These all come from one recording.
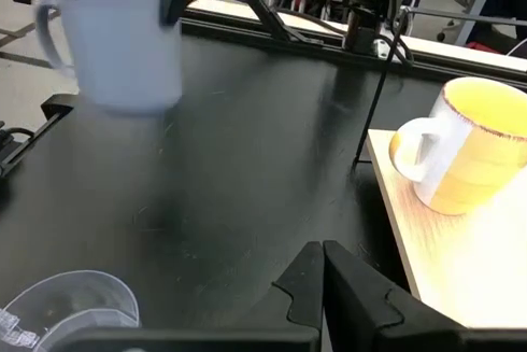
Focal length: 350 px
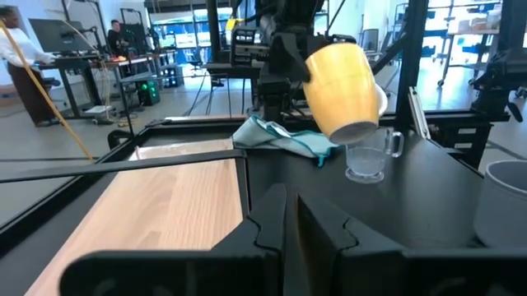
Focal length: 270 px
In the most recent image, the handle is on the right.
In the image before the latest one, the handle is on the right.
